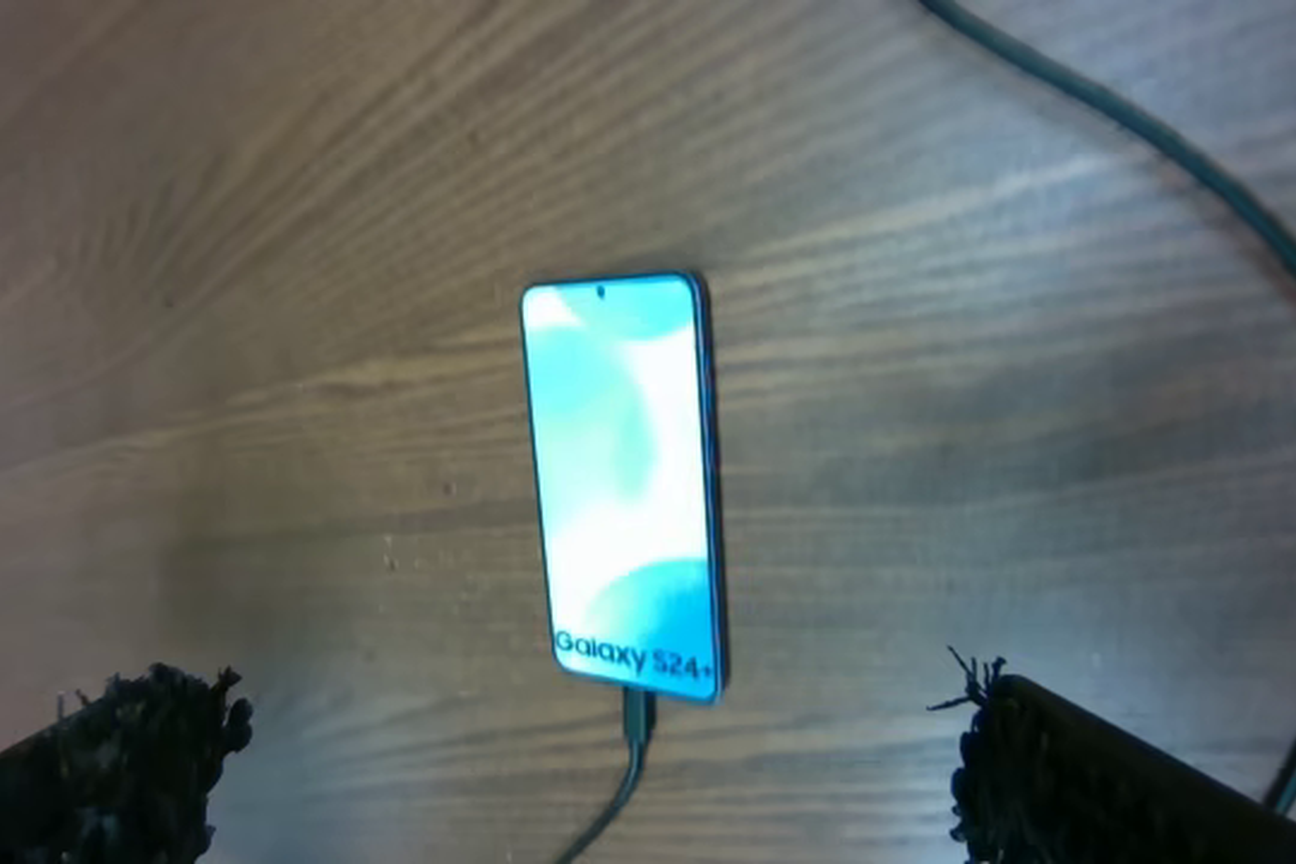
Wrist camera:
(1) How long is it, the phone?
Solution: I'd put the phone at 156 mm.
(2) please estimate depth for the phone
Solution: Maybe 279 mm.
